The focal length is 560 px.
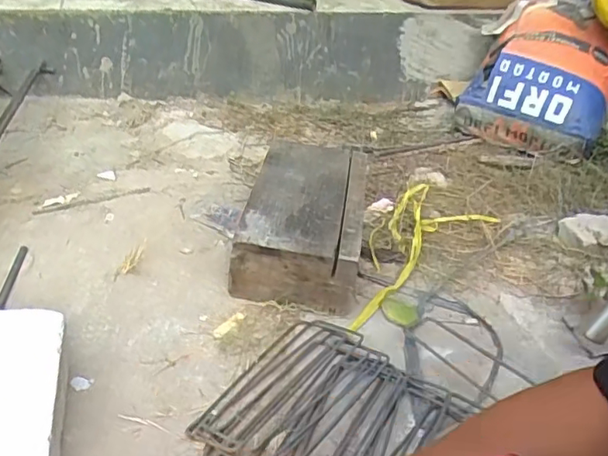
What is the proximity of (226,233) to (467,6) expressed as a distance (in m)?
1.16

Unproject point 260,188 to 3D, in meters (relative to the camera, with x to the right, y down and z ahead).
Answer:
(-0.072, -0.065, 0.928)

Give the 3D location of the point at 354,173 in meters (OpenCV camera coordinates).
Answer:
(0.091, -0.100, 1.018)

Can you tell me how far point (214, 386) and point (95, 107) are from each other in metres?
0.97

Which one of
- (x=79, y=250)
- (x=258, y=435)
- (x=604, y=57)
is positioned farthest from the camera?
(x=604, y=57)

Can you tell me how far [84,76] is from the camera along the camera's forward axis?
145.2 cm

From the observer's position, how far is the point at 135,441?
66.6cm

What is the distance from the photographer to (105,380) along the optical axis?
29.03 inches

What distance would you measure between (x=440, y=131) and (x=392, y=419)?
0.98 meters

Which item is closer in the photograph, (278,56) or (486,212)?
(486,212)

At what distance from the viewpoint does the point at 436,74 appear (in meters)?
1.65

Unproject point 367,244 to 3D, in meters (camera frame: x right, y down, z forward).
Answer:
(0.114, 0.030, 0.993)

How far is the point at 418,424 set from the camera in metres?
0.72

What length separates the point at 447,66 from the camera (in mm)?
1662

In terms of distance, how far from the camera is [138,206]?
1061 millimetres

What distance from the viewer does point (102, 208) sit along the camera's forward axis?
3.393ft

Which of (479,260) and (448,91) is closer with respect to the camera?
(479,260)

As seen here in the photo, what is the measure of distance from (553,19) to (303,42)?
26.43 inches

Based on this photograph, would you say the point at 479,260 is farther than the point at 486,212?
No

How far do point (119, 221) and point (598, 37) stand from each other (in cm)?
121.1

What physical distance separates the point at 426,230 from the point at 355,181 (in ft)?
0.54

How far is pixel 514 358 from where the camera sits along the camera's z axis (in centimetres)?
83.9

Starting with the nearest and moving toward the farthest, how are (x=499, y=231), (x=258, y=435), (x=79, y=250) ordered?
(x=258, y=435), (x=79, y=250), (x=499, y=231)
